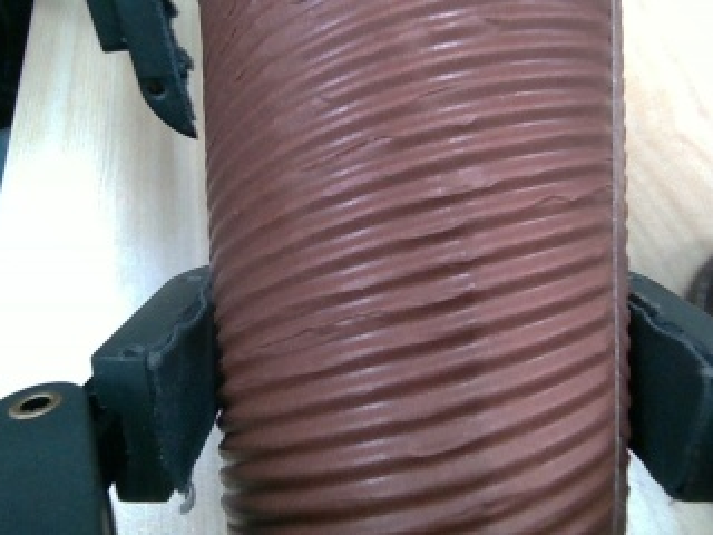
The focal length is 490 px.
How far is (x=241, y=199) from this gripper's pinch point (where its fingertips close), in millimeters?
53

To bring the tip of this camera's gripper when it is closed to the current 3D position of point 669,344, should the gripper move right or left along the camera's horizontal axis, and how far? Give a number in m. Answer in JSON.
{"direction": "right", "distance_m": 0.035}

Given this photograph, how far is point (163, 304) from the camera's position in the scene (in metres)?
0.078

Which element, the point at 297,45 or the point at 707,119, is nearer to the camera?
the point at 297,45

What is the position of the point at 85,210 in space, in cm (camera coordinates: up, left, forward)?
(2.5, 11.8, 21.2)

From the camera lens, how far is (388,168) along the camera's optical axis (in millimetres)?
58

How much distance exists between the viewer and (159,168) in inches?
8.70

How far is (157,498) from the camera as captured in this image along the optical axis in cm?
7.1

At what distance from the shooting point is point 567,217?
2.40 inches

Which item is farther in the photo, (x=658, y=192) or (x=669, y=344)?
(x=658, y=192)

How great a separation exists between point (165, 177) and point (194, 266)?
0.051 meters

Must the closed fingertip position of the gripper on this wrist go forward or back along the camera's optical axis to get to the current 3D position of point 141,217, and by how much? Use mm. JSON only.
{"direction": "forward", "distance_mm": 96}

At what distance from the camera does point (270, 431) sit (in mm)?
66

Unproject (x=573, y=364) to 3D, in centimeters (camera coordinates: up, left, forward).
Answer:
(-1.2, -2.8, 6.1)

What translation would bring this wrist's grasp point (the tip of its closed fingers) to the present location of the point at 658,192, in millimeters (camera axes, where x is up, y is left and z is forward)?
(38, -115, 86)

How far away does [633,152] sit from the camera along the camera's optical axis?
8.21 inches

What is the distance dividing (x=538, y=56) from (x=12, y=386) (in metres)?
0.200

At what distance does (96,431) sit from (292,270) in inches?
1.31

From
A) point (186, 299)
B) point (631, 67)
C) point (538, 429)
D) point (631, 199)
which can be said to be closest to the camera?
point (538, 429)

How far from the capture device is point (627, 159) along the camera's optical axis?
8.15 inches

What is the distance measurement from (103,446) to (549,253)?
0.206 feet

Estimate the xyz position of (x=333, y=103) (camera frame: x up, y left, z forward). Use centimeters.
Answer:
(2.0, 0.3, 6.0)

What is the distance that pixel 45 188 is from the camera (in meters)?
0.220

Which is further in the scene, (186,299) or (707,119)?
(707,119)

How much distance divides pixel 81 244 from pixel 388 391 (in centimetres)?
19.0

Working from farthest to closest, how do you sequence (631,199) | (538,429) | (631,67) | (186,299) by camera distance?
(631,67)
(631,199)
(186,299)
(538,429)
